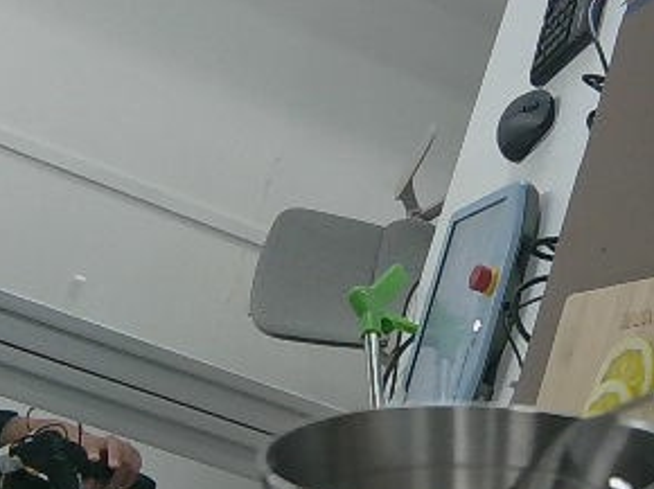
(1) Pixel 628,357 closer than 40 cm to the lens? Yes or no?
Solution: no
(2) Pixel 14,332 closer than 40 cm to the lens? Yes or no?
Solution: no
(3) Pixel 607,291 closer than 100 cm to the lens? Yes or no?
Solution: yes
(4) Pixel 208,82 closer than 150 cm to the lens? Yes or no?
Solution: no
